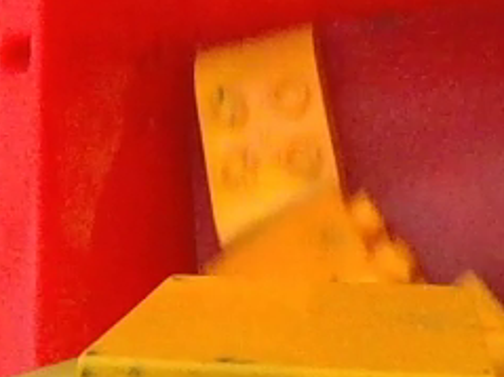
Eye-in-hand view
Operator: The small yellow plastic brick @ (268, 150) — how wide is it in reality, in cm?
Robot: The true width of the small yellow plastic brick @ (268, 150) is 3.1 cm.
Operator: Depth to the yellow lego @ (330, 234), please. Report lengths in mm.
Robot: The estimated depth of the yellow lego @ (330, 234) from the camera is 187 mm.
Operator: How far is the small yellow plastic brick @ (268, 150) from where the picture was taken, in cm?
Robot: The distance from the camera to the small yellow plastic brick @ (268, 150) is 20.0 cm.
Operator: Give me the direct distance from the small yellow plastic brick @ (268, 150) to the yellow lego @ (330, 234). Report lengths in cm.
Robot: The distance of the small yellow plastic brick @ (268, 150) from the yellow lego @ (330, 234) is about 2.7 cm.
